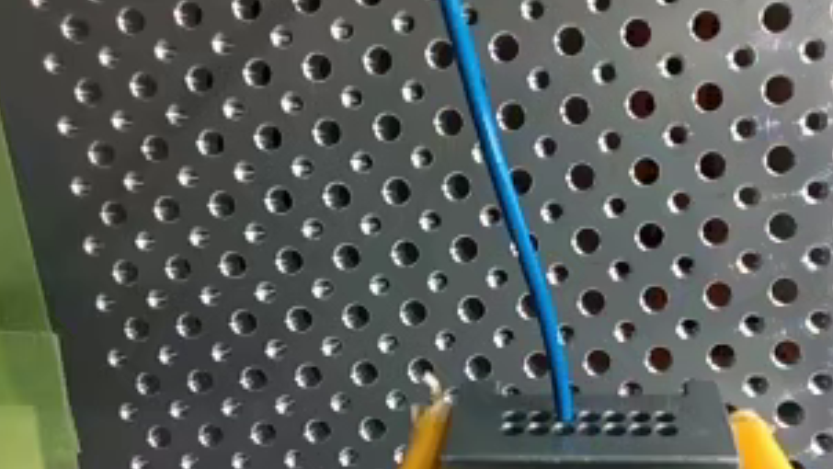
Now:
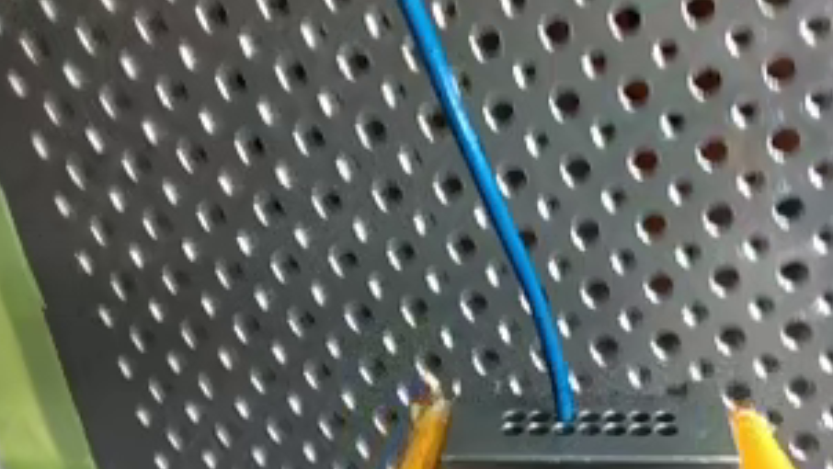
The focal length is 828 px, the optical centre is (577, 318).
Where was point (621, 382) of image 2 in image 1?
out of view
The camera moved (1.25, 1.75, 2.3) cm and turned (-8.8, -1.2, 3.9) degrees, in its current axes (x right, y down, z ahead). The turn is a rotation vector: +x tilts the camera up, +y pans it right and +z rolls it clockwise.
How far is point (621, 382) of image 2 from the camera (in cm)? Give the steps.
Match in image 1: out of view, so can't triangulate
Depth: about 27.2 cm
